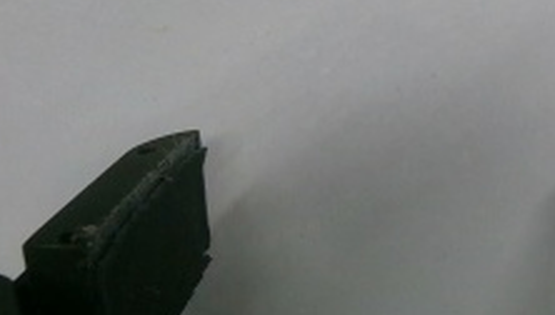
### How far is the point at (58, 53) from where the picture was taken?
about 5 inches

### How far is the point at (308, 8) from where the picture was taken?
about 5 inches

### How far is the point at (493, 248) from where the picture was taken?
about 4 inches

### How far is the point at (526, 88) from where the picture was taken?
about 4 inches

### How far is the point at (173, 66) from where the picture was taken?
about 5 inches

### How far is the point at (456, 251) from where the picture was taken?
about 4 inches

